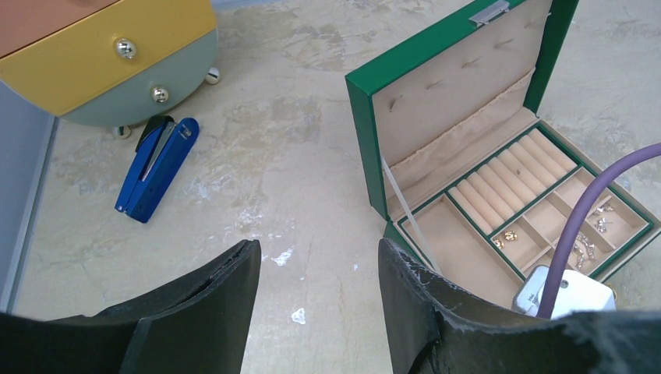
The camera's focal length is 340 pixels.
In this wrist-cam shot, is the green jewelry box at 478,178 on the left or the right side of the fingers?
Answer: right
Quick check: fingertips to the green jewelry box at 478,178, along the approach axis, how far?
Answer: approx. 17.8 cm
